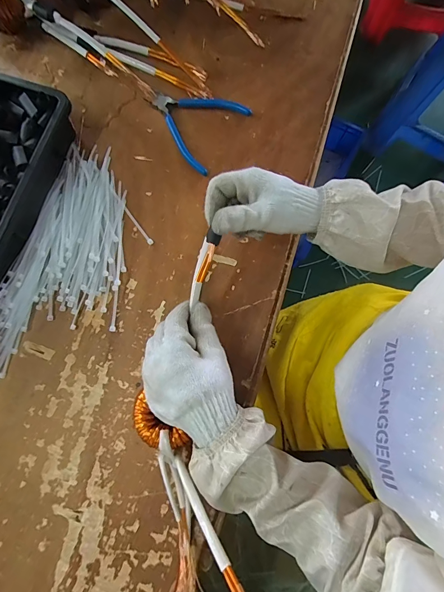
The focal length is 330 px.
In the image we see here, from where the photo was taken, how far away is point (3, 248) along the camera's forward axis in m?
0.391

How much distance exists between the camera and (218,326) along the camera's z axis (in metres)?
0.421

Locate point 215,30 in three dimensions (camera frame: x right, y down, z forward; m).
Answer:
(-0.010, -0.392, 0.484)

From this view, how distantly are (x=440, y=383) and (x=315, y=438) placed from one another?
26.9 centimetres

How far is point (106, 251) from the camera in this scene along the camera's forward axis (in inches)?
16.92

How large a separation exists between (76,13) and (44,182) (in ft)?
0.950

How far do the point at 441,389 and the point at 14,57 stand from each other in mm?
681

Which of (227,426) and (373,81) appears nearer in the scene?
(227,426)

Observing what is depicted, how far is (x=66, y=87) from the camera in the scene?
0.479 meters

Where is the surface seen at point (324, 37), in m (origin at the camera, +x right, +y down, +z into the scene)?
(0.148, -0.372, 0.472)

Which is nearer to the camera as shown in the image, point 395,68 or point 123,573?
point 123,573

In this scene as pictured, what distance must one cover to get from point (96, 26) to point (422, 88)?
992mm

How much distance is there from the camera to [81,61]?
18.96 inches

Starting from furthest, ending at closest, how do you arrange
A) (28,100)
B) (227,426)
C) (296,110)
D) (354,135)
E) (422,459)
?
(354,135) → (296,110) → (28,100) → (227,426) → (422,459)

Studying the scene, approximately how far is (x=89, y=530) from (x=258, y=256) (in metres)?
0.385

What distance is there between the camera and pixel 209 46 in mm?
485

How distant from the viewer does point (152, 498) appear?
1.256ft

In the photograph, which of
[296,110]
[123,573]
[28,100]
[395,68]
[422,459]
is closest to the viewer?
[422,459]

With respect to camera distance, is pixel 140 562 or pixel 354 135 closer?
pixel 140 562

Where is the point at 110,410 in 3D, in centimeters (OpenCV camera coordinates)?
(-13.7, 14.0, 40.2)

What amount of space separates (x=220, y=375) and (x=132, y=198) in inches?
10.96

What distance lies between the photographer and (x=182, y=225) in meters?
0.441

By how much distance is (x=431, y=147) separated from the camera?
111.5cm
